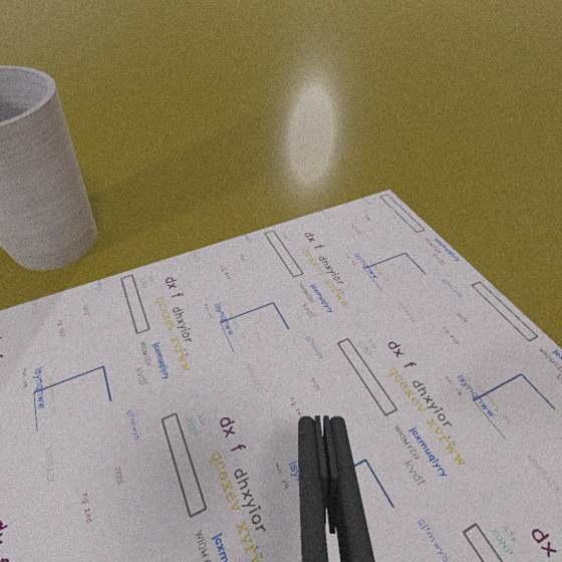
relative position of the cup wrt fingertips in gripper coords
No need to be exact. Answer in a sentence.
Measured from the fingertips in the gripper frame, the cup lies 127 mm left, 76 mm up and 85 mm forward.
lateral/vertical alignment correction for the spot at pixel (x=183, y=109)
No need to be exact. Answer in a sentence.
Lining up the fingers on the spot at pixel (x=183, y=109) means moving them 106 mm left and 124 mm up.
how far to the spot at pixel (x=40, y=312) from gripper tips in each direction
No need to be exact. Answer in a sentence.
For the jaws to reach the spot at pixel (x=40, y=312), they need to travel 141 mm left, 7 mm up and 86 mm forward.
